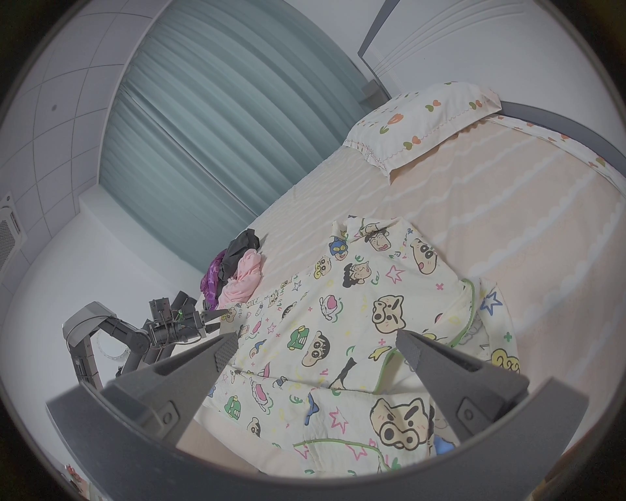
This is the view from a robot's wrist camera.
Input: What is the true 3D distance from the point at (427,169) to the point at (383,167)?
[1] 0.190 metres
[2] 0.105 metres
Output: 2
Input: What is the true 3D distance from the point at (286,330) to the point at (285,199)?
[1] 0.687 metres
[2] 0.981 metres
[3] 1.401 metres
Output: 2
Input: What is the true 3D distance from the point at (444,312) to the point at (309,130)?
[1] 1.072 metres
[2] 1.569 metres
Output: 2
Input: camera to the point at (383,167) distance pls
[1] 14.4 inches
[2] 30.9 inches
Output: 1
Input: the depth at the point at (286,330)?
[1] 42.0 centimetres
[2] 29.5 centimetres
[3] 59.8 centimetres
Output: 2
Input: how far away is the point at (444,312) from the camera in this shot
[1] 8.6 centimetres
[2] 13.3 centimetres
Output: 2
